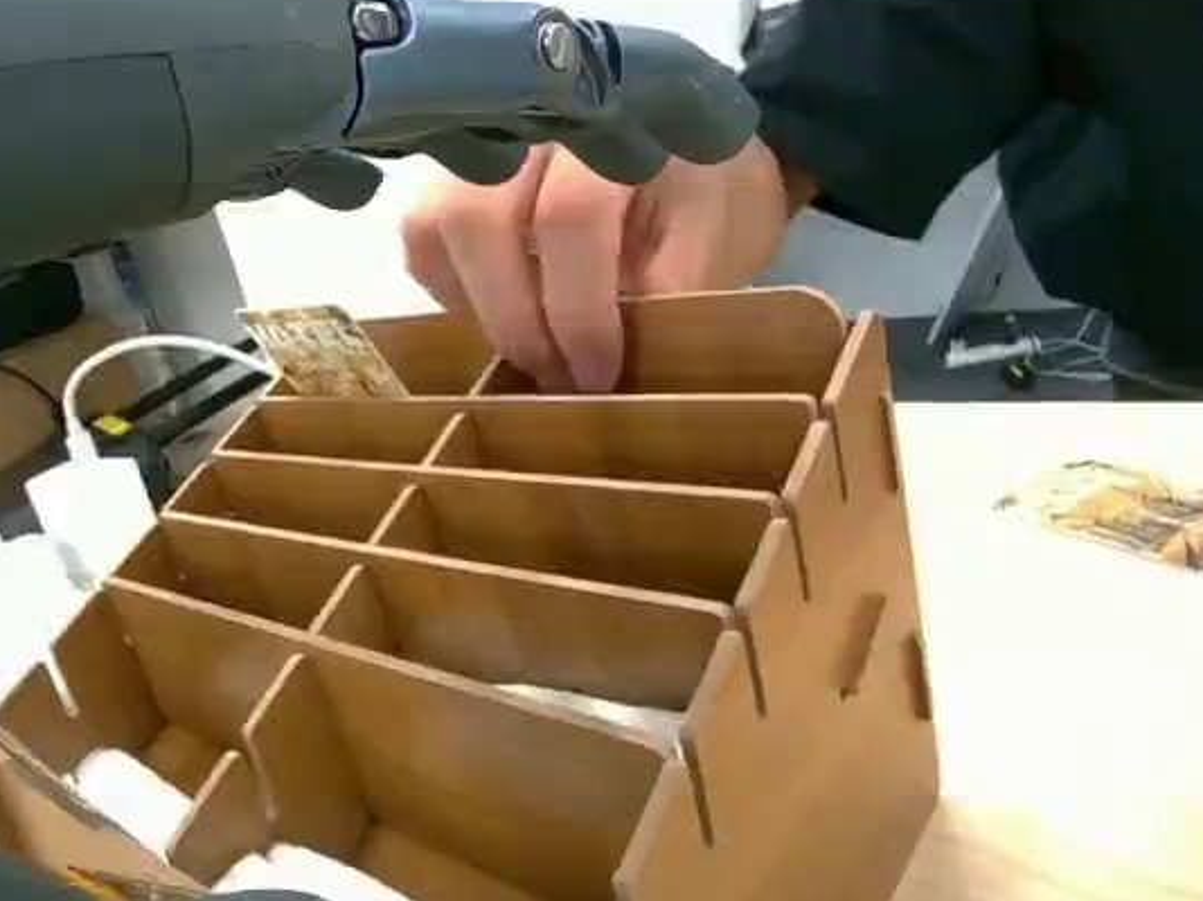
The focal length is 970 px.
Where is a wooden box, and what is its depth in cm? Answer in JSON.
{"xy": [631, 546], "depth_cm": 22.0}
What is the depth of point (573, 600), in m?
0.20
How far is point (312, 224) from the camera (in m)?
0.50
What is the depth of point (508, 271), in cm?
24.8
